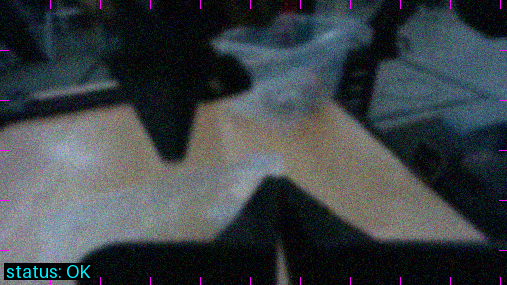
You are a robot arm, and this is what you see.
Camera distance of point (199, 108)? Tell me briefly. 56.8 cm or so.
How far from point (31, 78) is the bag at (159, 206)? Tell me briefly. Looks like 417.7 cm.
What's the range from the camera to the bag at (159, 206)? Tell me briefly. Roughly 34.1 cm from the viewpoint.
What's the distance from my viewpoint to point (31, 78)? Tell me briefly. It's 330.2 cm away.
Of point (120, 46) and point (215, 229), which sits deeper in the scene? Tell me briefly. Point (215, 229) lies farther out.
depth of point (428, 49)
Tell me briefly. 304.0 cm or so.
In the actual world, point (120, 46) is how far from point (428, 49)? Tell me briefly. 377.1 cm
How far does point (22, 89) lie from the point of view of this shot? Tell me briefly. 298.8 cm.
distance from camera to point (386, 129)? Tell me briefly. I'd say 174.1 cm.
